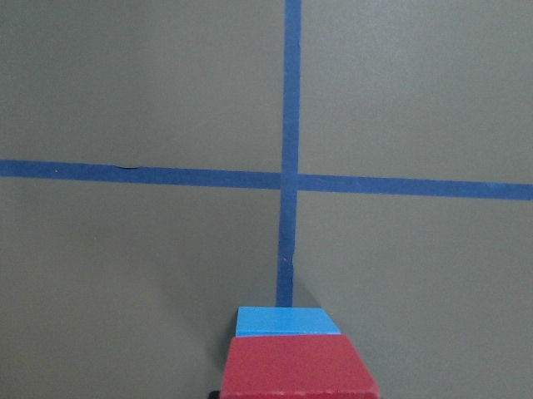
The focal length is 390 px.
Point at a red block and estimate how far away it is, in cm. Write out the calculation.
Pixel: (297, 367)
Opposite edges: (226, 366), (364, 366)
Size in the image = 364 - 226 = 138 px
True size: about 5.2 cm
Distance from the camera = focal length * true size / size in the image = 390 * 5.2 / 138 = 14.7 cm
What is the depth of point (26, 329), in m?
0.224
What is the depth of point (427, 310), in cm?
23.5
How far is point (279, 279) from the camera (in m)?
0.231
